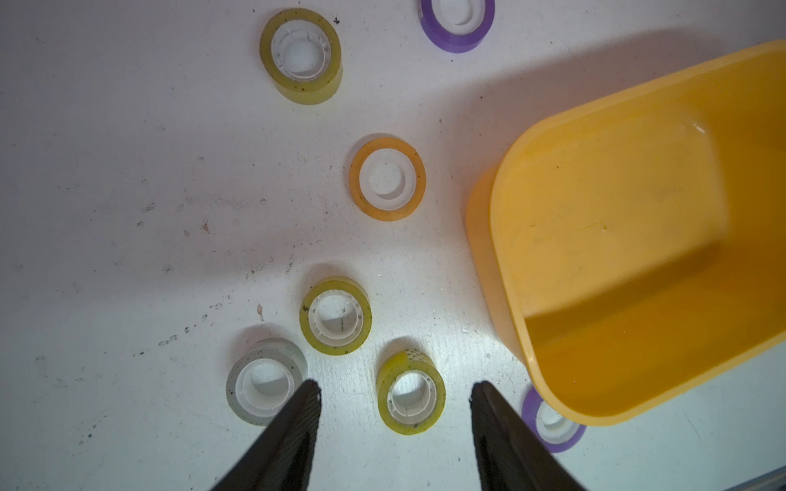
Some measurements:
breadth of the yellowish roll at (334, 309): 5 cm.
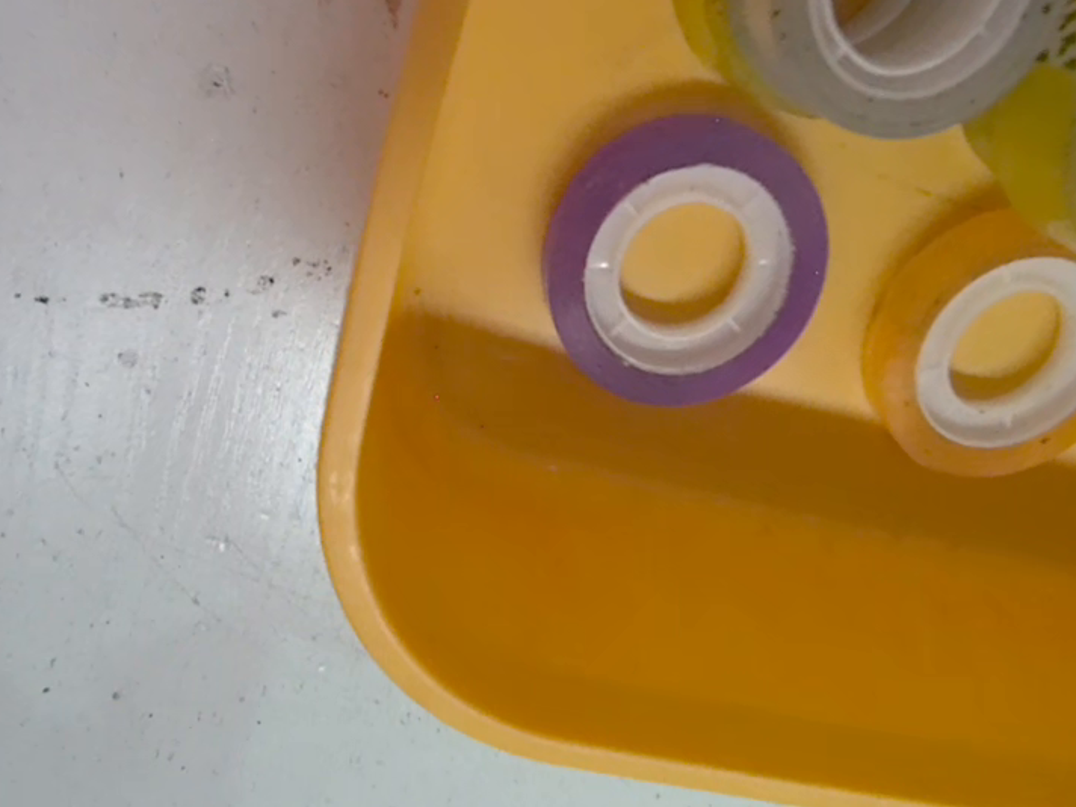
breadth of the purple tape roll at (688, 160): 5 cm.
